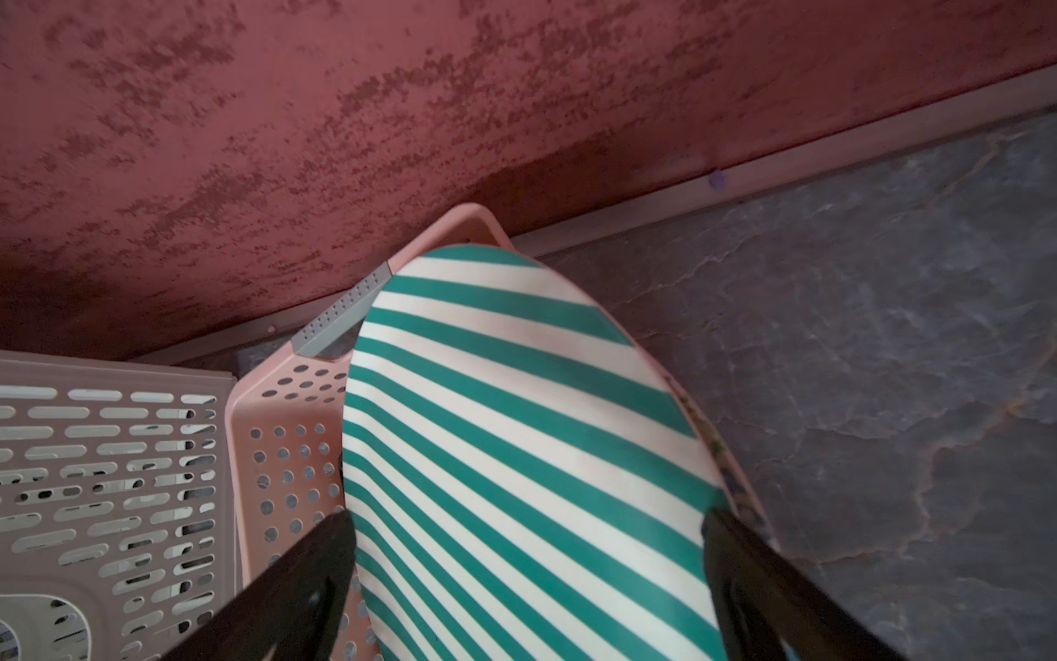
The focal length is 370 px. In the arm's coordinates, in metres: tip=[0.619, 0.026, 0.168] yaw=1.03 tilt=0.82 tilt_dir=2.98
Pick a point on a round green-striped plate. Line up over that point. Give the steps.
Round green-striped plate: at (516, 400)
Spot straight below the gripper: (566, 507)
Gap right in the image ≈ -0.020 m
Gap up in the image ≈ 0.036 m
Image right, in the arm's axes = (cos(yaw), sin(yaw)) = (cos(1.03), sin(1.03)) = (0.515, 0.857)
Image up, in the arm's axes = (-sin(yaw), cos(yaw)) = (-0.857, 0.515)
Move = gap right × image right + gap up × image up = -0.020 × (0.515, 0.857) + 0.036 × (-0.857, 0.515) = (-0.041, 0.001) m
New position = tip + move = (0.619, 0.026) + (-0.041, 0.001) = (0.578, 0.027) m
Length of the move = √((-0.041)² + 0.001²) = 0.041 m
Lined up before the move (within 0.02 m)? 0.041 ≥ 0.02, so no
